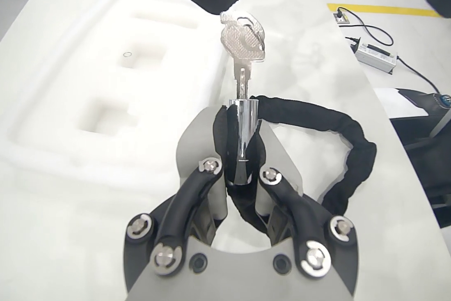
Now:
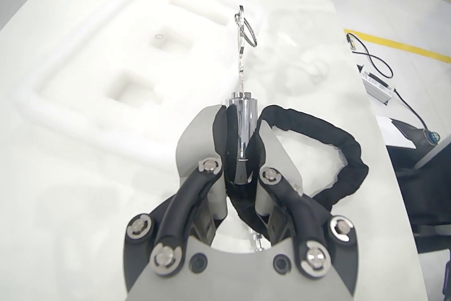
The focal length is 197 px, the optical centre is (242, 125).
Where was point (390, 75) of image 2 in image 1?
[390, 43]
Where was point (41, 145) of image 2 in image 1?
[30, 189]
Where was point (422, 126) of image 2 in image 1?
[432, 90]
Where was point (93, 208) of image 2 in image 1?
[87, 244]
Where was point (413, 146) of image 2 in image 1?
[425, 113]
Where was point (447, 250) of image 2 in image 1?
out of view
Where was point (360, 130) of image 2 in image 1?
[360, 111]
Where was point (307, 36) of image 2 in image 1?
[289, 20]
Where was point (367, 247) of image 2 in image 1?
[385, 238]
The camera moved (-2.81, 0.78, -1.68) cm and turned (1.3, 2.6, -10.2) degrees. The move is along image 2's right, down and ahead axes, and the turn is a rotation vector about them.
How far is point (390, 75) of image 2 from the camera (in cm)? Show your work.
In image 1: (390, 43)
Lens distortion: too large to triangulate
Depth by eye ~ 144.4 cm
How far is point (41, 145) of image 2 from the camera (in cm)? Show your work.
In image 1: (30, 189)
Lens distortion: too large to triangulate
Depth by eye ~ 19.3 cm
